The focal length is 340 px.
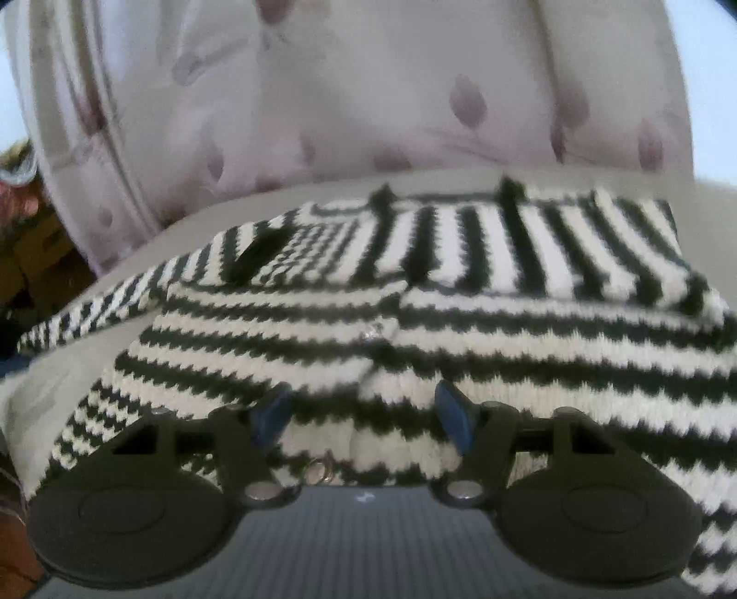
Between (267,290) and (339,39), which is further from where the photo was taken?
(339,39)

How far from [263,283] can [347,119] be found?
1.127 ft

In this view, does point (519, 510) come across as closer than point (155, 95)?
Yes

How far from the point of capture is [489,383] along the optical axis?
0.522 feet

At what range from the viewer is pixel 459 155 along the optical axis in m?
0.494

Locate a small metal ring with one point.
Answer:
[320,470]

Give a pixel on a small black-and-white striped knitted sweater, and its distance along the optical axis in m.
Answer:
[415,286], 0.236 m

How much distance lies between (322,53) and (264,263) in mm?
348

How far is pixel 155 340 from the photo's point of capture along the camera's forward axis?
0.257 metres

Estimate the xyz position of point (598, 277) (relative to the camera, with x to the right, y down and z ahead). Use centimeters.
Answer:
(15.0, -2.1, 19.1)

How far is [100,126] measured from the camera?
54.7 centimetres

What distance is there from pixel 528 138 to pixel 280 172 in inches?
17.42

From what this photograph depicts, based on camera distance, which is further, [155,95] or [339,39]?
[155,95]

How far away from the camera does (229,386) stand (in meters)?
0.198

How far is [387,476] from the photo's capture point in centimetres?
12.8

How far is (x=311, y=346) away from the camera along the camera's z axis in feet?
0.703

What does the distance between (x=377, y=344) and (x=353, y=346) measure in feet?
0.051

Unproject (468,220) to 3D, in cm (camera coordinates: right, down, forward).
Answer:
(8.8, -8.0, 29.3)

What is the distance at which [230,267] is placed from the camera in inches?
13.39
